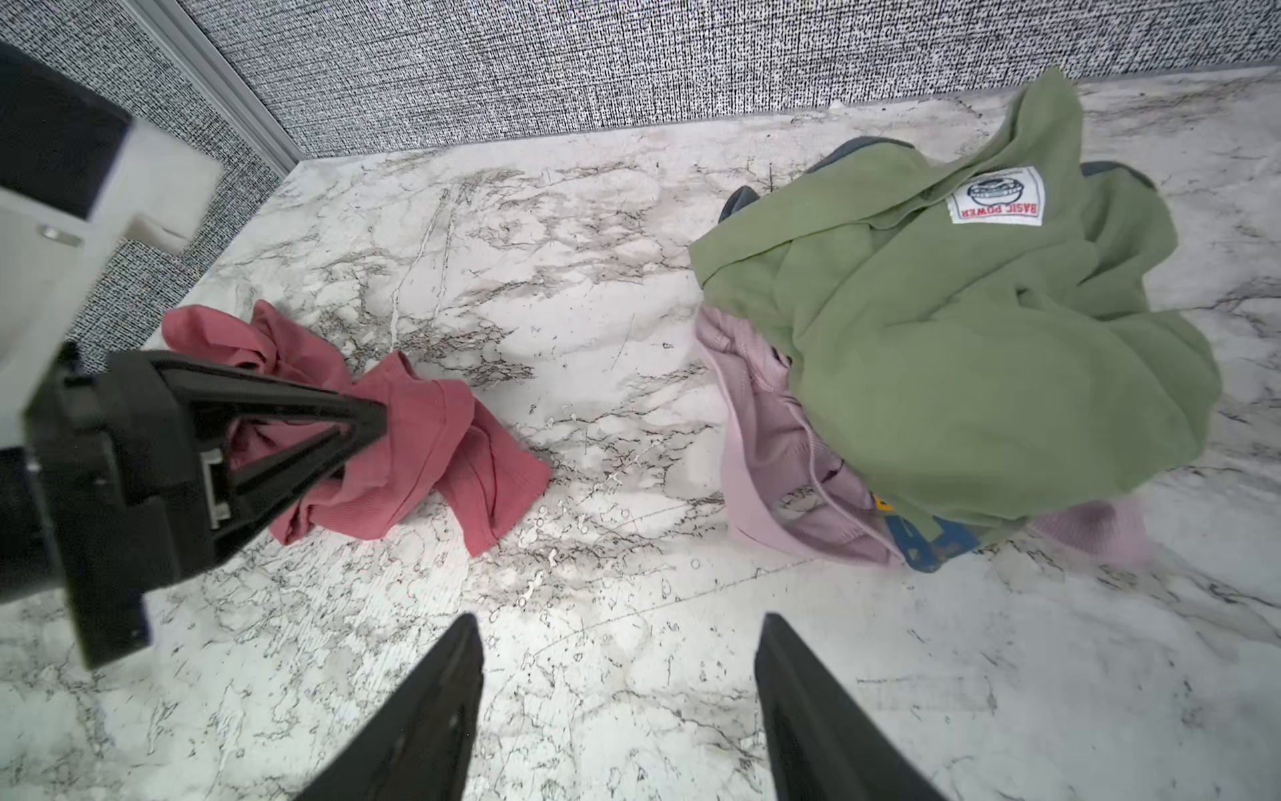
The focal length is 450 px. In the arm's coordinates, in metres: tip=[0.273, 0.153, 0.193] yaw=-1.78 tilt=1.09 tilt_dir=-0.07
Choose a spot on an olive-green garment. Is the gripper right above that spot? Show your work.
Olive-green garment: pixel (994, 379)
Spot straight below the gripper: (704, 687)
Gap right in the picture ≈ 0.135 m
Gap up in the picture ≈ 0.090 m
Picture right, in the arm's axes = (cos(yaw), sin(yaw)) = (cos(-1.78), sin(-1.78)) = (-0.208, -0.978)
Picture up, in the arm's axes = (-sin(yaw), cos(yaw)) = (0.978, -0.208)
Move = gap right * picture right + gap up * picture up = 0.135 * (-0.208, -0.978) + 0.090 * (0.978, -0.208) = (0.060, -0.151) m
New position = tip + move = (0.273, 0.153) + (0.060, -0.151) = (0.333, 0.002) m
Length of the move = sqrt(0.060^2 + (-0.151)^2) = 0.162 m
Lined up (within 0.02 m)? 0.162 >= 0.02, so no
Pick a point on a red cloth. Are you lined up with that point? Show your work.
Red cloth: pixel (447, 446)
Spot straight below the gripper: (704, 687)
Gap right in the picture ≈ -0.131 m
Gap up in the picture ≈ 0.112 m
Picture right, in the arm's axes = (cos(yaw), sin(yaw)) = (cos(-1.78), sin(-1.78)) = (-0.208, -0.978)
Picture up, in the arm's axes = (-sin(yaw), cos(yaw)) = (0.978, -0.208)
Move = gap right * picture right + gap up * picture up = -0.131 * (-0.208, -0.978) + 0.112 * (0.978, -0.208) = (0.137, 0.105) m
New position = tip + move = (0.273, 0.153) + (0.137, 0.105) = (0.410, 0.258) m
Length of the move = sqrt(0.137^2 + 0.105^2) = 0.173 m
Lined up (within 0.02 m)? 0.173 >= 0.02, so no
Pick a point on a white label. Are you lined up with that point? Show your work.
White label: pixel (1003, 195)
Spot straight below the gripper: (704, 687)
Gap right in the picture ≈ 0.179 m
Gap up in the picture ≈ 0.185 m
Picture right, in the arm's axes = (cos(yaw), sin(yaw)) = (cos(-1.78), sin(-1.78)) = (-0.208, -0.978)
Picture up, in the arm's axes = (-sin(yaw), cos(yaw)) = (0.978, -0.208)
Move = gap right * picture right + gap up * picture up = 0.179 * (-0.208, -0.978) + 0.185 * (0.978, -0.208) = (0.144, -0.214) m
New position = tip + move = (0.273, 0.153) + (0.144, -0.214) = (0.417, -0.061) m
Length of the move = sqrt(0.144^2 + (-0.214)^2) = 0.258 m
Lined up (within 0.02 m)? 0.258 >= 0.02, so no
